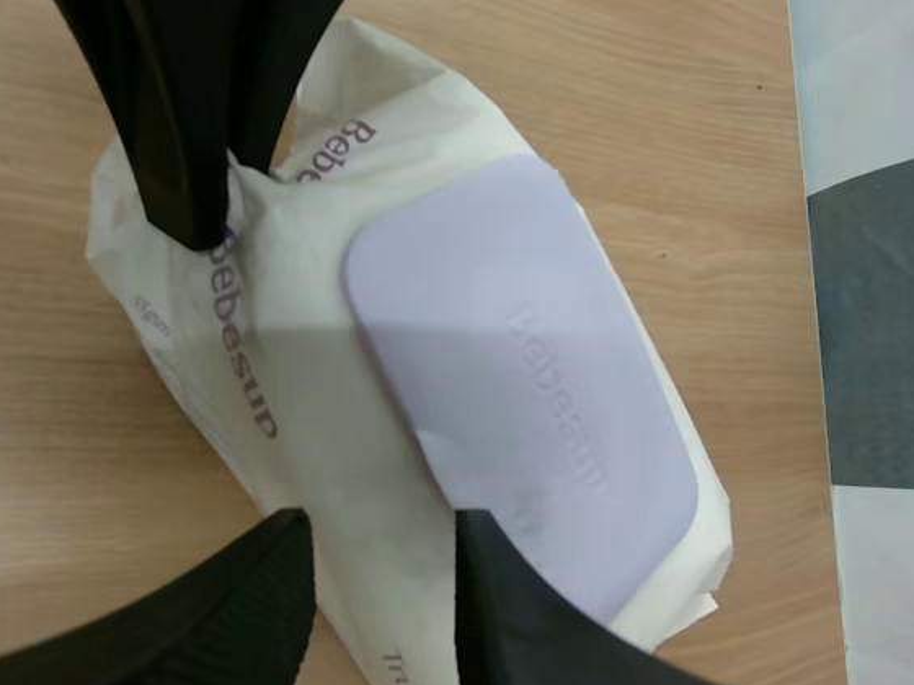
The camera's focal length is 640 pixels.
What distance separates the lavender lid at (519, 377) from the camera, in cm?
approximately 14.4 cm
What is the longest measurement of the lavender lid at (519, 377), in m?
approximately 0.110 m
